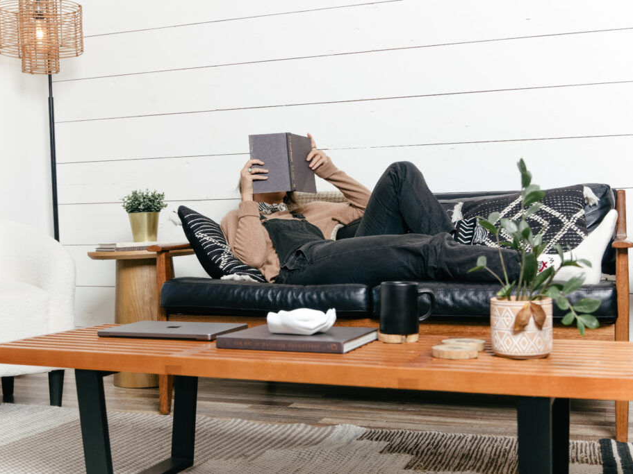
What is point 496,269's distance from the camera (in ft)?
6.12

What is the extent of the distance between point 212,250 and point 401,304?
1304 mm

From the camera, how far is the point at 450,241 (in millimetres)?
2071

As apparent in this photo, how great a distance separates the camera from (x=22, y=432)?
215 centimetres

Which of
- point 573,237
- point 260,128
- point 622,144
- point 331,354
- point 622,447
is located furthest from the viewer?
point 260,128

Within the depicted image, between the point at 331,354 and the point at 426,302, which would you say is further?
the point at 426,302

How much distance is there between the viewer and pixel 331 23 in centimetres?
312

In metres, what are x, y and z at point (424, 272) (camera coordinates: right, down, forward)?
(0.34, 0.11, 2.09)

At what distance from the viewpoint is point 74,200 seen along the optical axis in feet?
12.0

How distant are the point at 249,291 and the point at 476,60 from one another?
147 centimetres

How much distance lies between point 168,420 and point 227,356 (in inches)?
45.9

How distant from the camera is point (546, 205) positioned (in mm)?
2346

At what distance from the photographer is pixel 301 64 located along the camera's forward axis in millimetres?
3176

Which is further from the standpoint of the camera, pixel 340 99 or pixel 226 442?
pixel 340 99

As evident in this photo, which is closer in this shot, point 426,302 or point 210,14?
point 426,302

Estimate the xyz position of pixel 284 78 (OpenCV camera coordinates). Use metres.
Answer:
(-0.15, -0.75, 3.21)

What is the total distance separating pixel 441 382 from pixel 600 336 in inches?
44.2

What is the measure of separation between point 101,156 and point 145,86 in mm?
448

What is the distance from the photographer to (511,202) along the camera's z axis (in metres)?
2.42

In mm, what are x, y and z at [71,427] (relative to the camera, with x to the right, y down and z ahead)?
(-789, 614, 2190)

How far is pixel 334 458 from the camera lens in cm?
181

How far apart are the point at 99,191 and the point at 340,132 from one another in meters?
1.37

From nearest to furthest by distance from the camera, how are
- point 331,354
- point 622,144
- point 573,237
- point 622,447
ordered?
point 331,354, point 622,447, point 573,237, point 622,144
